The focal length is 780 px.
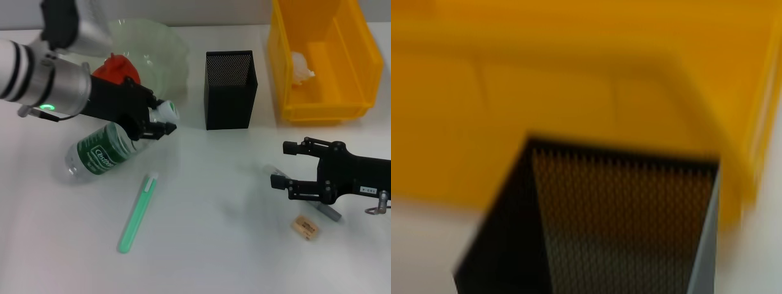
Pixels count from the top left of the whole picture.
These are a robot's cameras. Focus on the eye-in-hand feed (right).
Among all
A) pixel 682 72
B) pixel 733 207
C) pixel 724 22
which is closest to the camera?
pixel 682 72

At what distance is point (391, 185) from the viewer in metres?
0.418

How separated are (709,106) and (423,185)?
16.9cm

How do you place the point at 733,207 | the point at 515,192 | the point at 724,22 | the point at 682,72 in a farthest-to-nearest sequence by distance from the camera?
the point at 724,22
the point at 733,207
the point at 682,72
the point at 515,192

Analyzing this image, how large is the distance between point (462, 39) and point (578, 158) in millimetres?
89

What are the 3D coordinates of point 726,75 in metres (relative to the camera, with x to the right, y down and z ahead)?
(0.076, -0.039, 0.432)

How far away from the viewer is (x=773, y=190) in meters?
0.398

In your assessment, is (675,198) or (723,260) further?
(723,260)

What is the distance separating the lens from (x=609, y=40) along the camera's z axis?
1.024 feet

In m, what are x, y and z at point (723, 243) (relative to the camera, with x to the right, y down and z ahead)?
(0.066, 0.046, 0.374)

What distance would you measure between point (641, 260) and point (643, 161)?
0.049 meters

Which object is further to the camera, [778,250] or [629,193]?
[778,250]

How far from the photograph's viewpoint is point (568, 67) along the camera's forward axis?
1.077 feet

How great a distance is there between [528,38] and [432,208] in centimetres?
13.1

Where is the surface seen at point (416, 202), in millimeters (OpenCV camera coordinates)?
(-91, 30, 418)

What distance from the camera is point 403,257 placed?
388mm

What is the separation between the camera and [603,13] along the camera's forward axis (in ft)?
1.480

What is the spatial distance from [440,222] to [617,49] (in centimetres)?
14.8

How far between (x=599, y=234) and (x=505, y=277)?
0.046 meters

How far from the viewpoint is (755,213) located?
387mm

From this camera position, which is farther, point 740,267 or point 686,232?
point 740,267

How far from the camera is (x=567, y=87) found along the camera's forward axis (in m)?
0.336

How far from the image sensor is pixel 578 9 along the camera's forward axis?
0.455 m
